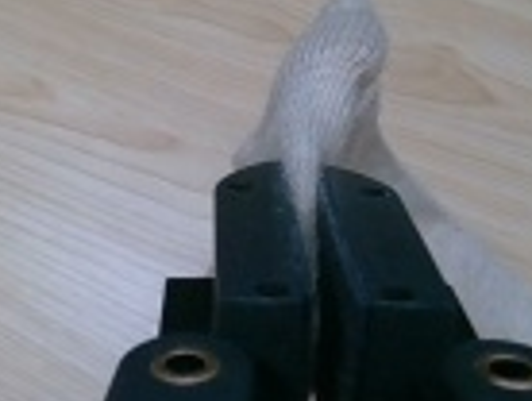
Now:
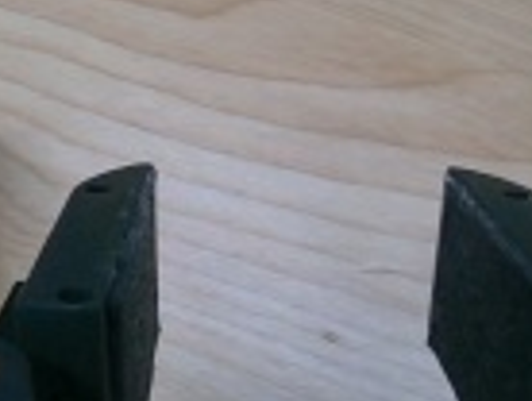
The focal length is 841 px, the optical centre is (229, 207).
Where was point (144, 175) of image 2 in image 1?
on the gripper
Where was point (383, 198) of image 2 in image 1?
out of view
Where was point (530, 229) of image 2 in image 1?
on the gripper
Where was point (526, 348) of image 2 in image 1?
on the gripper
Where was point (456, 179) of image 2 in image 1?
on the gripper
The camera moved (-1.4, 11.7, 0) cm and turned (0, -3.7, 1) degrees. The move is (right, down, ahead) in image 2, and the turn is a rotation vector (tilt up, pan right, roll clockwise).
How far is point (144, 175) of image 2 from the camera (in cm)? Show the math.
Same point in image 1: it moves with the camera, so can't triangulate
Estimated depth: about 10.1 cm
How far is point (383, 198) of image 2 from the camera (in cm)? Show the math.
Same point in image 1: out of view, so can't triangulate
Estimated depth: about 15.8 cm
